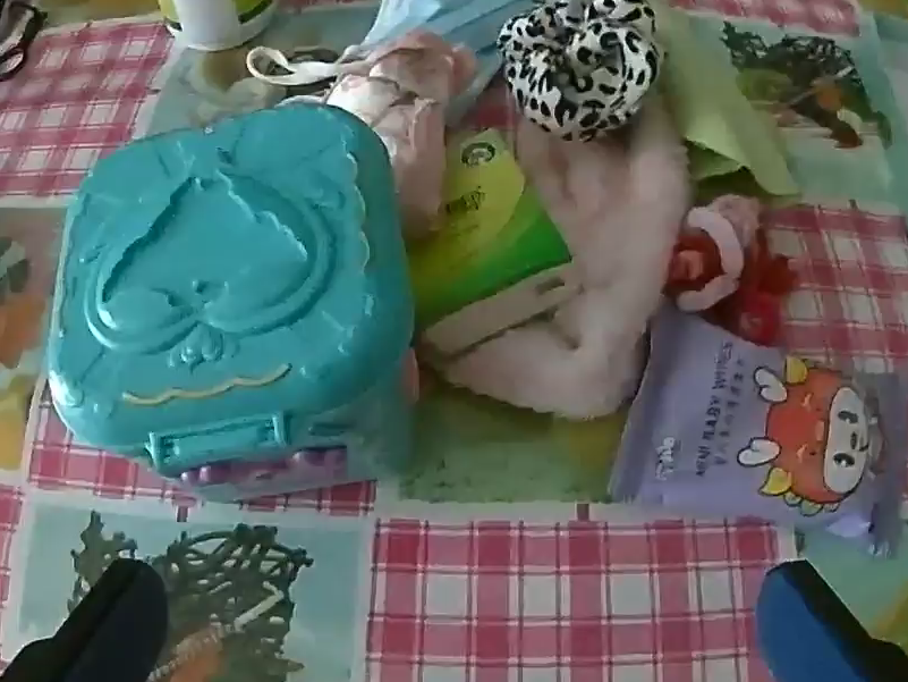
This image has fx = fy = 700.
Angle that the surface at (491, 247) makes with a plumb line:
78 degrees
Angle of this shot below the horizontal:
62 degrees
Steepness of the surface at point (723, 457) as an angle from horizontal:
16 degrees
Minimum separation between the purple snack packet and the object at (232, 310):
0.055m
